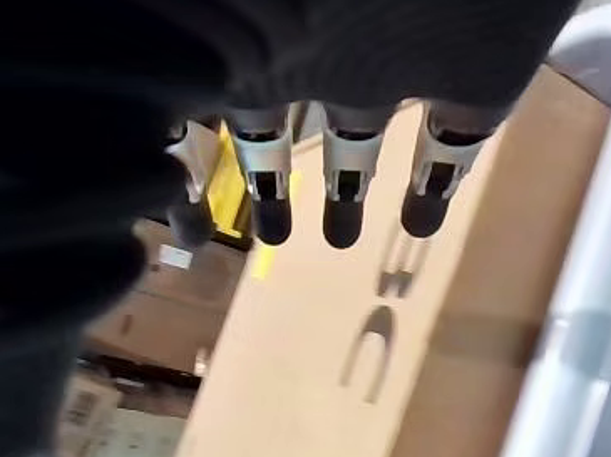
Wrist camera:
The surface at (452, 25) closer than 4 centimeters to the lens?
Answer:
no
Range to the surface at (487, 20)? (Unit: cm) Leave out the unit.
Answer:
8.5
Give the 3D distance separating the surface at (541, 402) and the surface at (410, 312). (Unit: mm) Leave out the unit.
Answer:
77
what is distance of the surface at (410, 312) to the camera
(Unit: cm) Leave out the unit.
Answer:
27.9
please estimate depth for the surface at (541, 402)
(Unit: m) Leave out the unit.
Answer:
0.262
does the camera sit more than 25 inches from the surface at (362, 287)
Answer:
no
